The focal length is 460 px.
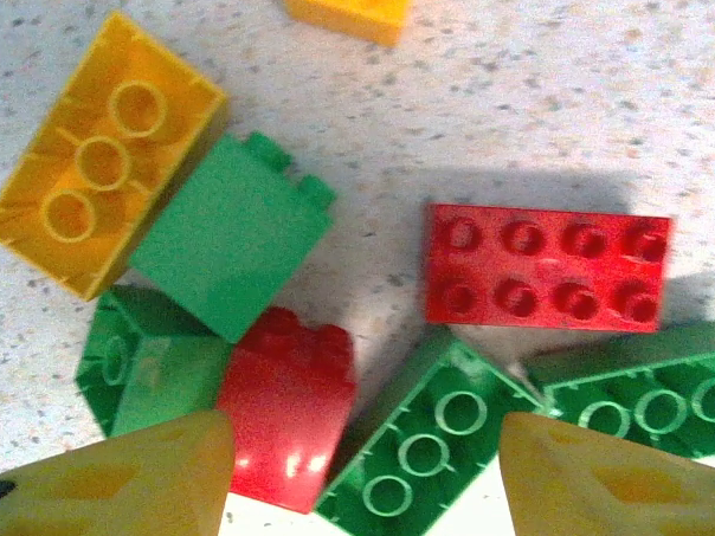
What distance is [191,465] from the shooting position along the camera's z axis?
7.3 centimetres

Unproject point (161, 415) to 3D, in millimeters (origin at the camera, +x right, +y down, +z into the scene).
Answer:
(-51, 39, 120)

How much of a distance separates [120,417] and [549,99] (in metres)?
0.144

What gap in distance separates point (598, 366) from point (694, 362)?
0.028m

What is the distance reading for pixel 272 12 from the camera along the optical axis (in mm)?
127

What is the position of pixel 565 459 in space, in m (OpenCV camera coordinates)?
(0.032, 0.029, 0.069)

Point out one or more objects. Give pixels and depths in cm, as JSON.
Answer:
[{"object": "small red brick", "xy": [290, 405], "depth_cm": 11.3}, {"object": "green brick", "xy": [424, 446], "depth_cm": 13.1}]

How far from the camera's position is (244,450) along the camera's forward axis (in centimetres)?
11.5

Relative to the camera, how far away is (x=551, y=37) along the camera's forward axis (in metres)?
0.129

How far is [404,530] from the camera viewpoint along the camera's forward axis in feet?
0.431

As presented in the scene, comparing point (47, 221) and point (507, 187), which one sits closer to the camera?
point (47, 221)

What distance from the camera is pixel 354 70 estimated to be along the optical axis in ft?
0.425

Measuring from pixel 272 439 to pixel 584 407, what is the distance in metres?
0.084

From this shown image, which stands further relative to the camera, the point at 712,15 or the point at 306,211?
the point at 712,15

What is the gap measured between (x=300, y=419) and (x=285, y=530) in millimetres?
66

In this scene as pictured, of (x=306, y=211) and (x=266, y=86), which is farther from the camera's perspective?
(x=266, y=86)

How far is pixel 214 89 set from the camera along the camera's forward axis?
4.23 inches

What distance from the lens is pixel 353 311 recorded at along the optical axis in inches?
5.57
